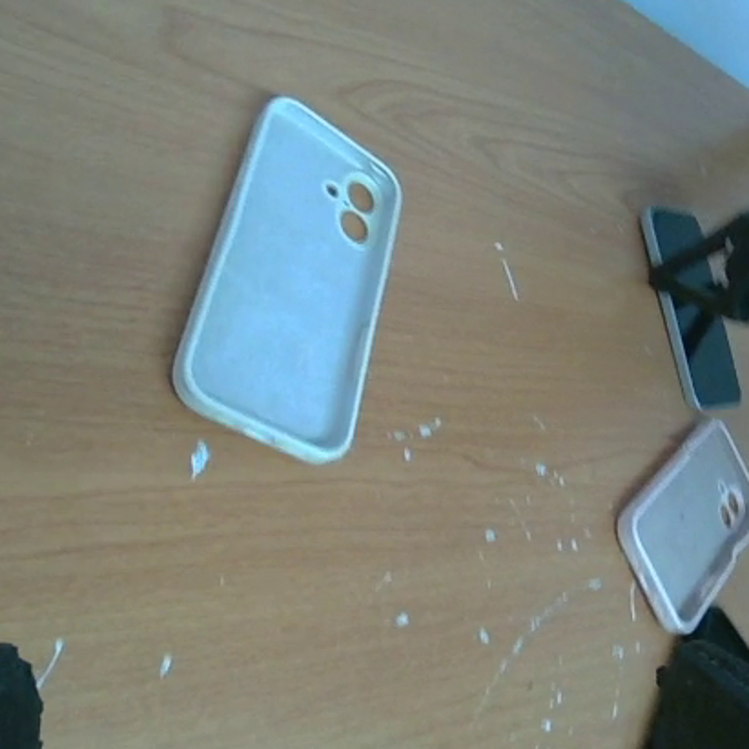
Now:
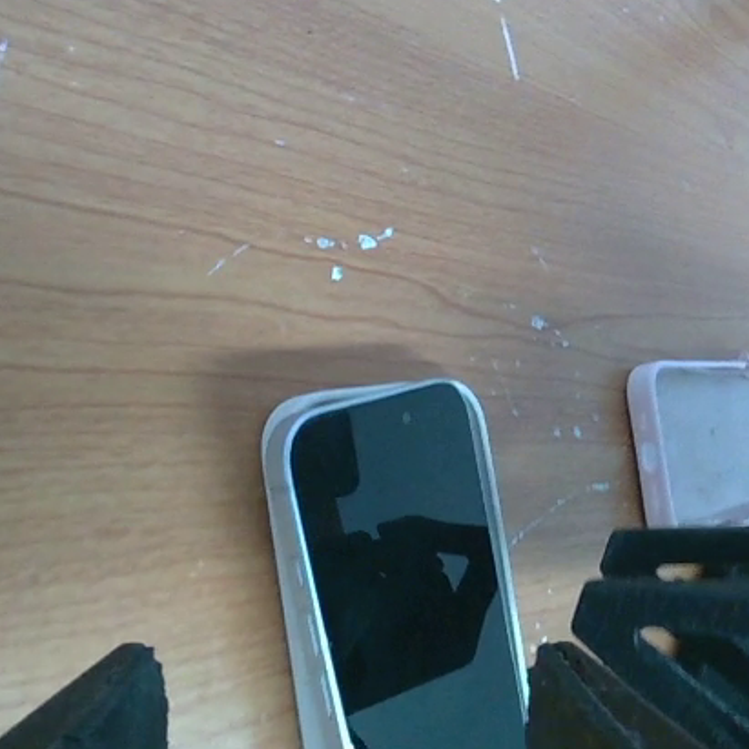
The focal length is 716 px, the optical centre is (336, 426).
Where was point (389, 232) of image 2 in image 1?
[438, 422]
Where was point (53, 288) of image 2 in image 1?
[255, 485]
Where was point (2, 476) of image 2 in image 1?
[235, 597]
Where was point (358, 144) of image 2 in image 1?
[416, 367]
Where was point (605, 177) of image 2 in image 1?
[585, 356]
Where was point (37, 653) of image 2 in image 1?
[256, 700]
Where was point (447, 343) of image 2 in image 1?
[479, 491]
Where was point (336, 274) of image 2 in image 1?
[407, 455]
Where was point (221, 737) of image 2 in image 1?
out of view
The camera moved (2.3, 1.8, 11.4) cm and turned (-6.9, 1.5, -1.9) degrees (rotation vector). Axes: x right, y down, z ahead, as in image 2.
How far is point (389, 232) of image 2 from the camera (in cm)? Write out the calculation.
In image 1: (438, 422)
Lens distortion: small
Without the rotation = (438, 422) rotated by (6.9, -1.5, 1.9) degrees = (421, 339)
Parallax in y = 339 - 232 = 107 px
Pixels from centre = 339 - 426 = -87 px
Depth = (focal length · move down - pixels from centre · move ahead) / parallax = (716 · 1.8 - (-87) · 11.4) / 107 = (1288.8 - (-991.8)) / 107 = 2280.6 / 107 = 21.3 cm
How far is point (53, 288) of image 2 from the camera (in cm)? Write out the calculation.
In image 1: (255, 485)
Lens distortion: small
Without the rotation = (255, 485) rotated by (6.9, -1.5, 1.9) degrees = (236, 396)
Parallax in x = 236 - 53 = 183 px
Pixels from centre = 236 - 336 = -100 px
Depth = (focal length · move right - pixels from centre · move ahead) / parallax = (716 · 2.3 - (-100) · 11.4) / 183 = (1646.8 - (-1140)) / 183 = 2786.8 / 183 = 15.2 cm
